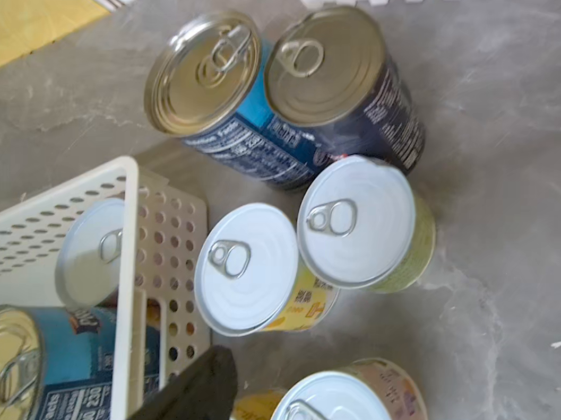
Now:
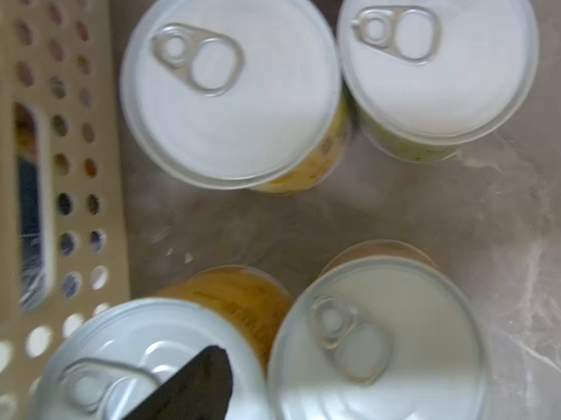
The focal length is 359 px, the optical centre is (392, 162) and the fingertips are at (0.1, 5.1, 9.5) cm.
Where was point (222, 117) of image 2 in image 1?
[240, 290]
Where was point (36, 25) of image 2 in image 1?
[164, 252]
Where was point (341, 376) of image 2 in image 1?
out of view
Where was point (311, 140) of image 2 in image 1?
[284, 296]
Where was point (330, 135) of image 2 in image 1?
[302, 289]
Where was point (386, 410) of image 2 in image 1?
out of view
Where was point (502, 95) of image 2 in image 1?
[398, 242]
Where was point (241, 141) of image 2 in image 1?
[250, 303]
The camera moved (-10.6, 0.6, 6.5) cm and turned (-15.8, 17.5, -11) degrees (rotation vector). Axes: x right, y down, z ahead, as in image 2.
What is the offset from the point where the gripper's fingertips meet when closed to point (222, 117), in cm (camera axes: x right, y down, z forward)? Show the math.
Same point in image 1: (240, 290)
Lens distortion: small
With the camera's turn undone = (240, 290) rotated by (15.8, -17.5, 11) degrees = (82, 154)
Parallax in x = 82 − 222 = -140 px
Pixels from centre = 82 − 392 = -310 px
Depth = (focal length × move right − pixels from centre × move ahead) / parallax = (359 × (-10.6) − (-310) × 6.5) / (-140) = (-3805.4 − (-2015)) / (-140) = -1790.4 / (-140) = 12.8 cm
Right of the camera = (x − centre x) × depth / focal length = (222 − 392) × 12.8 / 359 = -6.1 cm
Down from the camera = (y − centre y) × depth / focal length = (117 − 162) × 12.8 / 359 = -1.6 cm
Offset = (right, down, depth) − fingertips = (-6.1, -1.6, 12.8) − (0.1, 5.1, 9.5) = (-6.2, -6.7, 3.3) cm
Between the fingers? no
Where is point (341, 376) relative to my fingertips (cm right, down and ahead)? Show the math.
Same point in image 1: out of view, so can't triangulate
Depth ≈ 12.3 cm
Right of the camera ≈ -1.8 cm
Down from the camera ≈ 6.9 cm
Offset = (right, down, depth) − fingertips = (-1.8, 6.9, 12.3) − (0.1, 5.1, 9.5) = (-1.9, 1.8, 2.8) cm
Between the fingers? no
